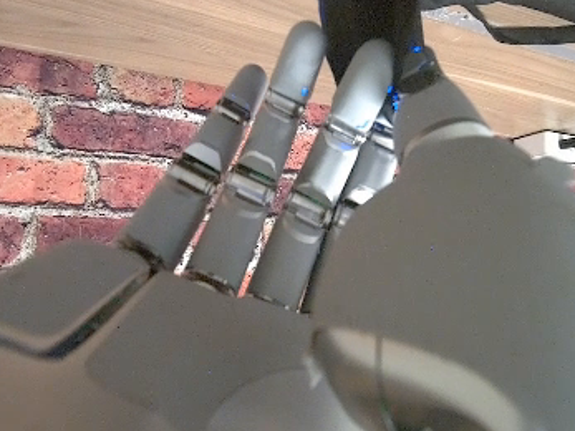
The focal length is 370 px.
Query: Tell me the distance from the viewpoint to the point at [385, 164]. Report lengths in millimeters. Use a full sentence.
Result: The point at [385, 164] has a depth from the camera of 118 millimeters.
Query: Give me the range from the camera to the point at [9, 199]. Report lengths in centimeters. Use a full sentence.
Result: The point at [9, 199] has a depth from the camera of 47.4 centimeters.
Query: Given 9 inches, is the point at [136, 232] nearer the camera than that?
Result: yep
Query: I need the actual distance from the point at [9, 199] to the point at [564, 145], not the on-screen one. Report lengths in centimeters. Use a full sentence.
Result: From the point at [9, 199] to the point at [564, 145] it is 90.9 centimeters.
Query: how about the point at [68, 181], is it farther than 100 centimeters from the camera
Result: nope
